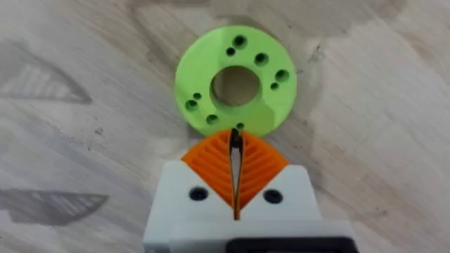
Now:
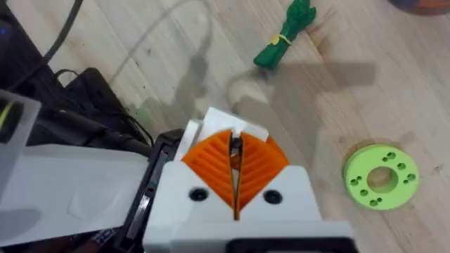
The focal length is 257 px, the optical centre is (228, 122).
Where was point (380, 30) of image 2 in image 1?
out of view
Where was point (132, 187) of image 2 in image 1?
out of view
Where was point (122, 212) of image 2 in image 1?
out of view
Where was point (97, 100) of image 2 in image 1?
out of view
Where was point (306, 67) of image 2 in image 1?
out of view
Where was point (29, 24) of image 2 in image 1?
out of view
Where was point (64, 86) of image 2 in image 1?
out of view
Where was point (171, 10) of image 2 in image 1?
out of view
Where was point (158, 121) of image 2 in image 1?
out of view
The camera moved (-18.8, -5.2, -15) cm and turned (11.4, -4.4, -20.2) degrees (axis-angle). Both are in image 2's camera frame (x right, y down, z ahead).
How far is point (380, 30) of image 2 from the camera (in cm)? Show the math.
Same point in image 1: out of view, so can't triangulate
Estimated depth ≈ 32.7 cm
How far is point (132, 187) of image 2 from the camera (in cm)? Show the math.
Same point in image 1: out of view, so can't triangulate
Estimated depth ≈ 19.8 cm
